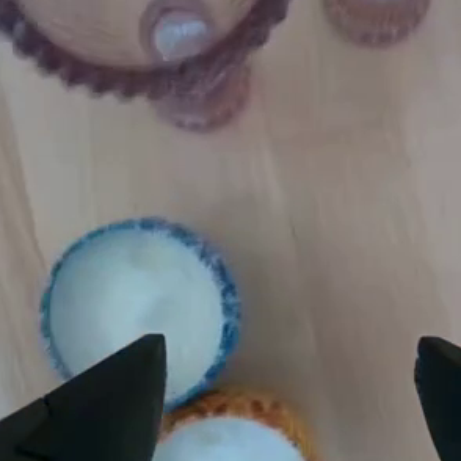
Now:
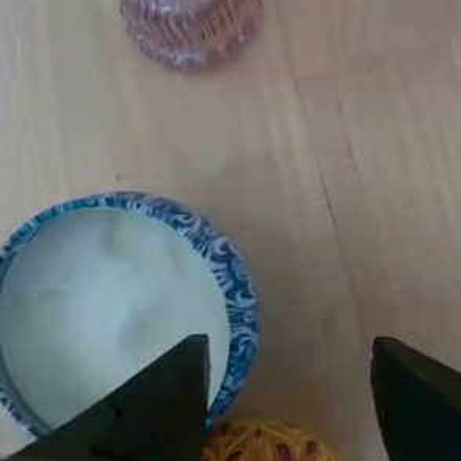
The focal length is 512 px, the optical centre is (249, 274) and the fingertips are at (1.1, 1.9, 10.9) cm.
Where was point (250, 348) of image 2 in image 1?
[236, 332]
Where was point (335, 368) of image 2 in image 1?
[295, 351]
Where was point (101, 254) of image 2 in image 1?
[133, 263]
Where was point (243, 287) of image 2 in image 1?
[232, 289]
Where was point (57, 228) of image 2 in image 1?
[101, 243]
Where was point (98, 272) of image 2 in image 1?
[130, 275]
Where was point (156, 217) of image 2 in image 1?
[173, 237]
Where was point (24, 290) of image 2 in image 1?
[75, 288]
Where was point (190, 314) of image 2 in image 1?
[191, 307]
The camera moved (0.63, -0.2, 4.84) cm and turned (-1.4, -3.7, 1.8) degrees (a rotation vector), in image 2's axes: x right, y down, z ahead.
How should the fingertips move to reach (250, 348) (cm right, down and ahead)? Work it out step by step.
In image 1: (236, 332)
Lens distortion: small
Without the rotation = (236, 332) rotated by (1.4, 3.7, -1.8) degrees = (271, 319)
Parallax in y = 319 − 348 = -29 px
Pixels from centre = 319 − 274 = 45 px
Depth = (focal length × move down − pixels from centre × move ahead) / parallax = (512 × (-0.2) − 45 × 4.84) / (-29) = (-102.4 − 217.8) / (-29) = -320.2 / (-29) = 11.0 cm
Right of the camera = (x − centre x) × depth / focal length = (250 − 249) × 11.0 / 512 = 0.0 cm
Down from the camera = (y − centre y) × depth / focal length = (348 − 274) × 11.0 / 512 = 1.6 cm
Offset = (right, down, depth) − fingertips = (0.0, 1.6, 11.0) − (1.1, 1.9, 10.9) = (-1.1, -0.3, 0.1) cm
If I closed now, would that point be between the fingertips? yes
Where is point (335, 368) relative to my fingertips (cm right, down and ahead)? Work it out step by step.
In image 1: (295, 351)
Lens distortion: small
Without the rotation = (295, 351) rotated by (1.4, 3.7, -1.8) degrees = (331, 337)
Parallax in y = 337 − 368 = -31 px
Pixels from centre = 337 − 274 = 63 px
Depth = (focal length × move down − pixels from centre × move ahead) / parallax = (512 × (-0.2) − 63 × 4.84) / (-31) = (-102.4 − 304.92) / (-31) = -407.32 / (-31) = 13.1 cm
Right of the camera = (x − centre x) × depth / focal length = (335 − 249) × 13.1 / 512 = 2.2 cm
Down from the camera = (y − centre y) × depth / focal length = (368 − 274) × 13.1 / 512 = 2.4 cm
Offset = (right, down, depth) − fingertips = (2.2, 2.4, 13.1) − (1.1, 1.9, 10.9) = (1.1, 0.5, 2.2) cm
If I closed now, would that point be between the fingertips? no
